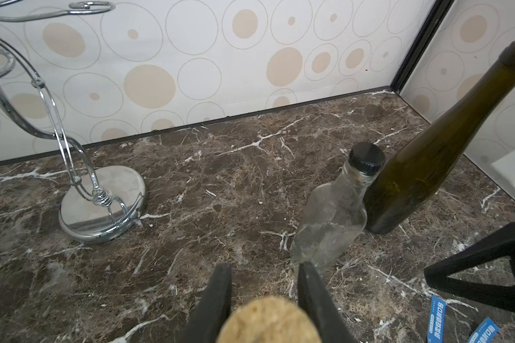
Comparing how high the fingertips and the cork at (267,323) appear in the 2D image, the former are higher.
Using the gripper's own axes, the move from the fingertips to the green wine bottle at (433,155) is 22.2 cm to the right, 5.6 cm down and 19.6 cm forward.
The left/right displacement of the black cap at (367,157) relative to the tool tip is 8.8 cm to the right.
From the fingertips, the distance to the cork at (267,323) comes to 3.2 cm.
